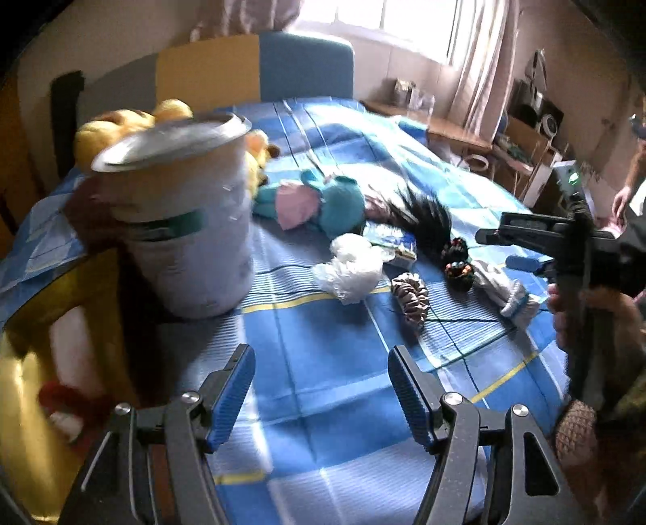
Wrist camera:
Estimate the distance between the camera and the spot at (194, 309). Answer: Roughly 0.210 meters.
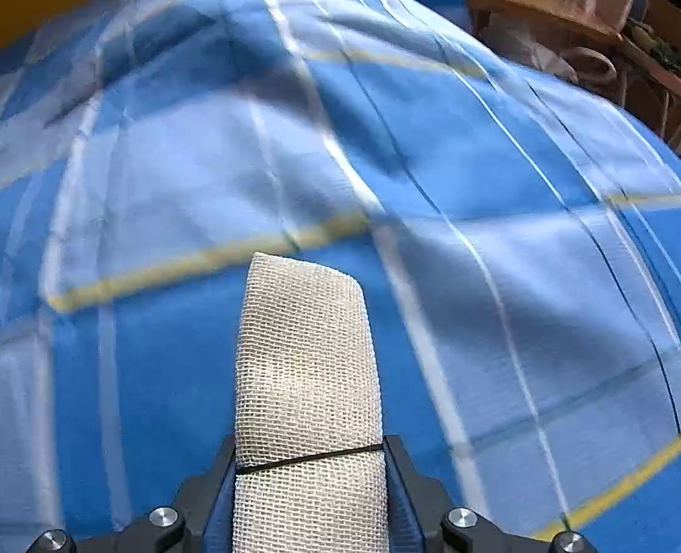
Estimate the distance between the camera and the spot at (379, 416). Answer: Roughly 0.108 meters.
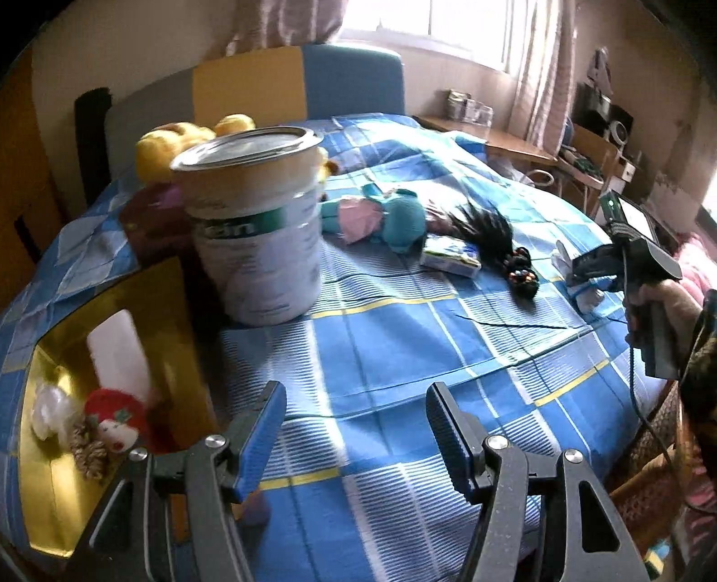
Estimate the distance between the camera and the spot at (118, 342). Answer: Roughly 0.186 meters.
